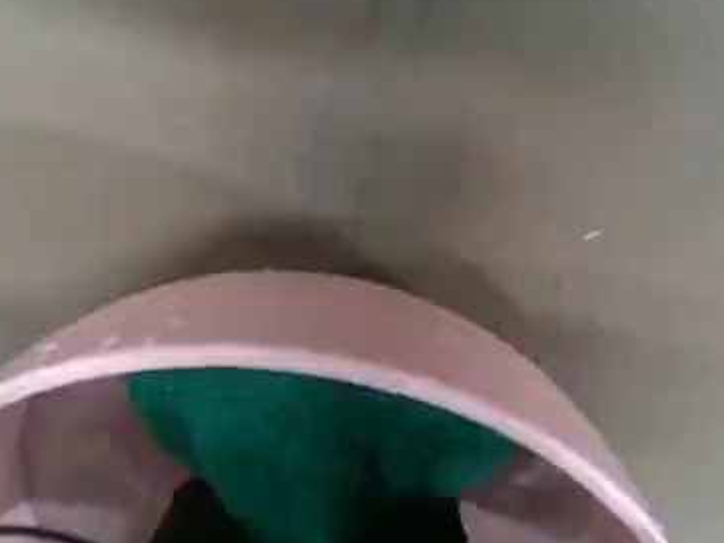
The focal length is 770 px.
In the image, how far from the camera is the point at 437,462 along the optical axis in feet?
0.425

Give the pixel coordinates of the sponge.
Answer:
(302, 464)

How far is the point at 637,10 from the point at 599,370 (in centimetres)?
7.2

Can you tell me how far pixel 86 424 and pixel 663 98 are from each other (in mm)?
125

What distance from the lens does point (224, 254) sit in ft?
0.493

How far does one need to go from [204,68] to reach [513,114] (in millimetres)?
54

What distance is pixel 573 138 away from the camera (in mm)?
133

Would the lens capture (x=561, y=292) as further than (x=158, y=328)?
Yes

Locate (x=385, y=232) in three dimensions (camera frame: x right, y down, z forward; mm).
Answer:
(5, -7, 145)

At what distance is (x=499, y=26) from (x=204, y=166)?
58mm

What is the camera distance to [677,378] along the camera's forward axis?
0.517 ft

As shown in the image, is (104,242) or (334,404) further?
(104,242)

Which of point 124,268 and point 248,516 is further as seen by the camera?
point 124,268

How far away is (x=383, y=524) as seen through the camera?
12.5 centimetres

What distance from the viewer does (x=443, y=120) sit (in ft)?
0.437

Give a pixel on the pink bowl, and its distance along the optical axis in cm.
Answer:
(248, 326), 9.8 cm

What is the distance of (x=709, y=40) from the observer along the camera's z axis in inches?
4.84

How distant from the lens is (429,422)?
12.9 centimetres

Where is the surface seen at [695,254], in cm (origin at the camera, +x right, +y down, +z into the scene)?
(6.2, -0.3, 14.3)
